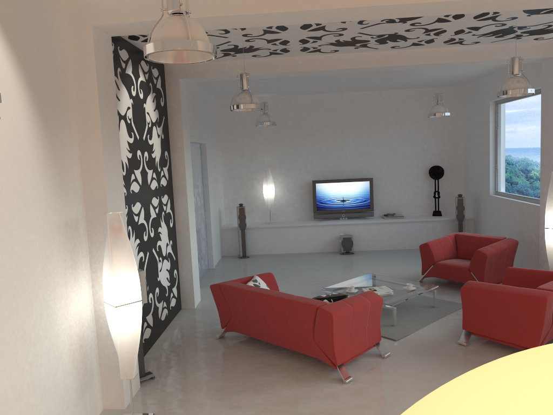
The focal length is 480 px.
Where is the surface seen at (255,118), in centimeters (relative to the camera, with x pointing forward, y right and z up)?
(1094, -47, 203)

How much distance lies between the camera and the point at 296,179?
11.0 m

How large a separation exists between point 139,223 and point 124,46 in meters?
1.94

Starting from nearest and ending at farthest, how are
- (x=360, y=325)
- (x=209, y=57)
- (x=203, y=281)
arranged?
1. (x=209, y=57)
2. (x=360, y=325)
3. (x=203, y=281)

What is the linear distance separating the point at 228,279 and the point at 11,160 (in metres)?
5.82

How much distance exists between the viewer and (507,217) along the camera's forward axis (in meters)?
8.59

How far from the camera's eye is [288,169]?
11.0 m

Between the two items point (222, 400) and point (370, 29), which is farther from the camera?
point (370, 29)

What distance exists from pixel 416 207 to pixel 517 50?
5.03 metres

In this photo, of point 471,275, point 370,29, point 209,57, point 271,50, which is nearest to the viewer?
point 209,57

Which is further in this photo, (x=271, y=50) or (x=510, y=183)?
(x=510, y=183)

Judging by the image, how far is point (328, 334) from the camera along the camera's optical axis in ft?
14.8

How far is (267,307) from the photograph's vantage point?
5.02 meters

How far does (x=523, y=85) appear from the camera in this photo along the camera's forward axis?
5163mm

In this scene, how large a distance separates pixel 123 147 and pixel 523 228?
21.5ft

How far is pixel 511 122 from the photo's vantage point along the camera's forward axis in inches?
338

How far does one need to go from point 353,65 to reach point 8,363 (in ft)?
17.5

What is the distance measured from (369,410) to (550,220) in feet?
12.7

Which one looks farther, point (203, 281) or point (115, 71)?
point (203, 281)

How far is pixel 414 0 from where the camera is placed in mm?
3749

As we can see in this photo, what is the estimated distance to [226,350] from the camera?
5.42 metres

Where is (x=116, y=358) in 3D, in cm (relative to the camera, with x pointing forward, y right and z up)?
(421, -141, -133)

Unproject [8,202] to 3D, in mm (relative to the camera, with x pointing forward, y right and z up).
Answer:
(3028, -1692, 32)
